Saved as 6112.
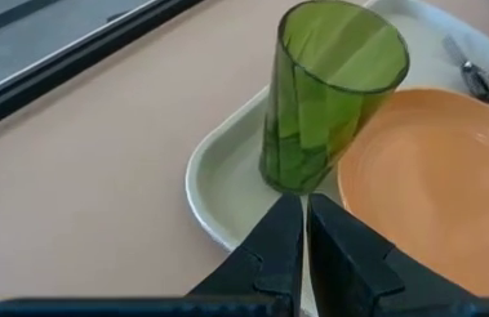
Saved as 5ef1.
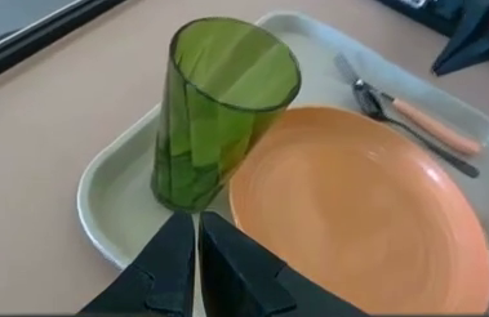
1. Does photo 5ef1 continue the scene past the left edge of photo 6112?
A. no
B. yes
A
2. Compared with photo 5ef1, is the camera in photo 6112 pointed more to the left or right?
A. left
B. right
A
